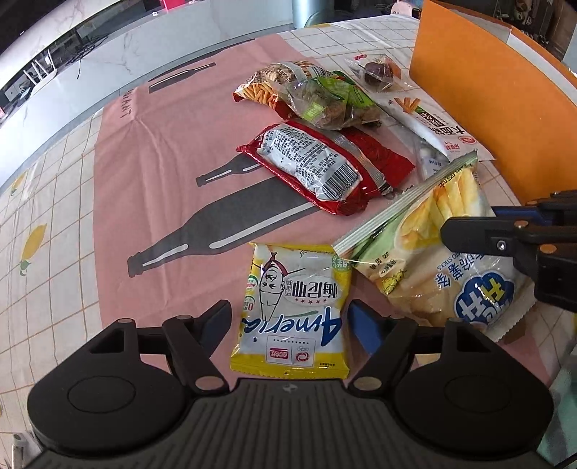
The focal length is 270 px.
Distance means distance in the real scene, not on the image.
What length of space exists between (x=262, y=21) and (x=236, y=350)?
70.01 inches

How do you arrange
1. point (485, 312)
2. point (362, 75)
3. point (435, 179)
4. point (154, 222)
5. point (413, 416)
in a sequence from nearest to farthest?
point (413, 416) → point (485, 312) → point (435, 179) → point (154, 222) → point (362, 75)

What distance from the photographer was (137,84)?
1.110 meters

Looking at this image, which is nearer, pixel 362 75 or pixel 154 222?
pixel 154 222

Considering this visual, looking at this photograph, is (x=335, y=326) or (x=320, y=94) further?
(x=320, y=94)

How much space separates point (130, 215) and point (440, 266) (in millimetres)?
240

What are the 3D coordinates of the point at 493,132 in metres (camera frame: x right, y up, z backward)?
(0.205, 0.110, -0.195)

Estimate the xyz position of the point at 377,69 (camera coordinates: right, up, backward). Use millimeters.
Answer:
(99, 192, -244)

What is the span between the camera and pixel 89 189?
0.753ft

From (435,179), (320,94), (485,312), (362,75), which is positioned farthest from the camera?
(362,75)

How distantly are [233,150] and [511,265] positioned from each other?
22.9 centimetres

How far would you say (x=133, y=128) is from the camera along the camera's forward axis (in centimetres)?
26.3

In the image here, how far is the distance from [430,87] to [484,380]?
1.077ft

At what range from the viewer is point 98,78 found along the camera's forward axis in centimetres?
98.5

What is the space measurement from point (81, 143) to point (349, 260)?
0.375 metres

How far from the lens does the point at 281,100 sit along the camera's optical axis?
0.693ft

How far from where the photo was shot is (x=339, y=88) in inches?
7.55

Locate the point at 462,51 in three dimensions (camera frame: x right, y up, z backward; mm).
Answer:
(178, 195, -180)

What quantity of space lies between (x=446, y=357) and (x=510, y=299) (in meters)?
0.080

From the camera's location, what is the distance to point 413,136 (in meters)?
0.230

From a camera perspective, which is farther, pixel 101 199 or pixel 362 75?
pixel 362 75

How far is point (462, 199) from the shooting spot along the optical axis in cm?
12.0

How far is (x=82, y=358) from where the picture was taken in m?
0.056
